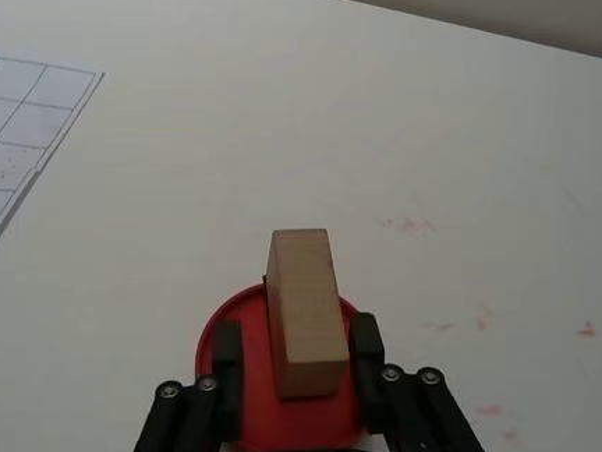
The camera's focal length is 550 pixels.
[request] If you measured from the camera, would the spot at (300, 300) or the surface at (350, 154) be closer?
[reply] the spot at (300, 300)
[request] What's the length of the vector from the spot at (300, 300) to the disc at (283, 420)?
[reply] 0.036m
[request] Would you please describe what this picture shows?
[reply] A black two-fingered gripper is positioned around a rectangular wooden block above a round red object on a white surface with some reddish marks, with part of a gridded sheet visible at the left.
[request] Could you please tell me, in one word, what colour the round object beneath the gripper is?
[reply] Red
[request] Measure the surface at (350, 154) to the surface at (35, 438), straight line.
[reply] 0.182m
